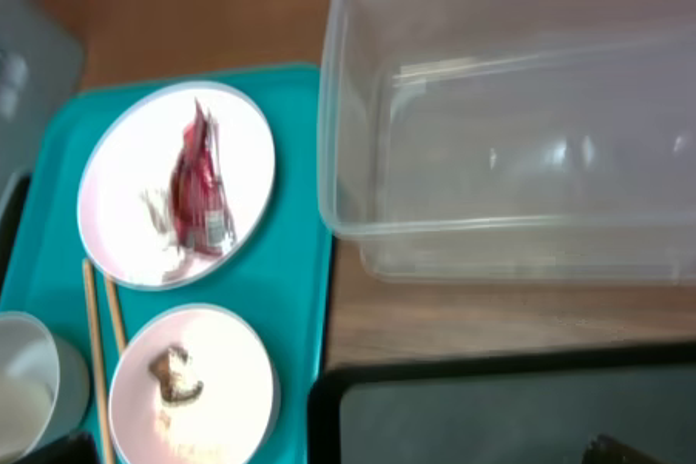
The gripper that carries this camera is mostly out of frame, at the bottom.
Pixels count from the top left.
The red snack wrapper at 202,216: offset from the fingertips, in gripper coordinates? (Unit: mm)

left by 110, down by 53, forward by 312

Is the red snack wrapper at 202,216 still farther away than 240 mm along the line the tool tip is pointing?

yes

